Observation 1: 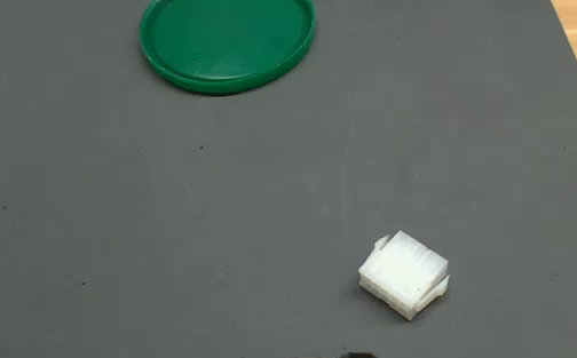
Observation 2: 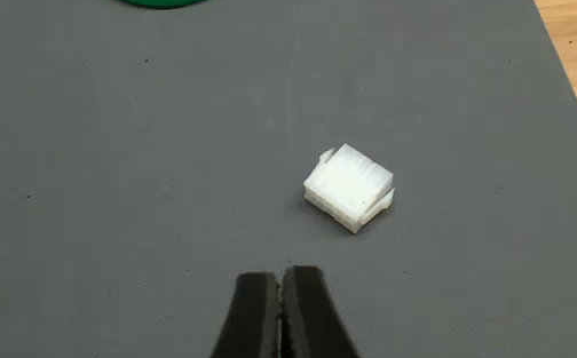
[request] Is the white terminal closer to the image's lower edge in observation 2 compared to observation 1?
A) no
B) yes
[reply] A
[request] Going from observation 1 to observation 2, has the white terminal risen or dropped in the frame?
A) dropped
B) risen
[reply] B
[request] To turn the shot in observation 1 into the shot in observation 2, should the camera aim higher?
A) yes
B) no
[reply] B
